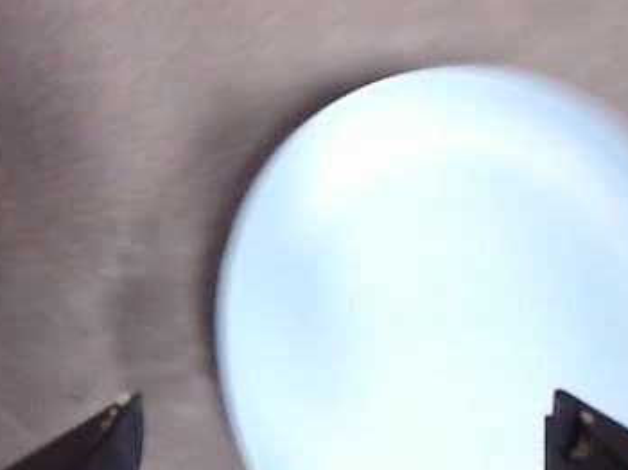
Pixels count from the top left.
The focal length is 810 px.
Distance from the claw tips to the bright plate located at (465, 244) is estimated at 18.6 cm.
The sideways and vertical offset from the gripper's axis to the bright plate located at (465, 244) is 4.6 cm right and 3.3 cm down.
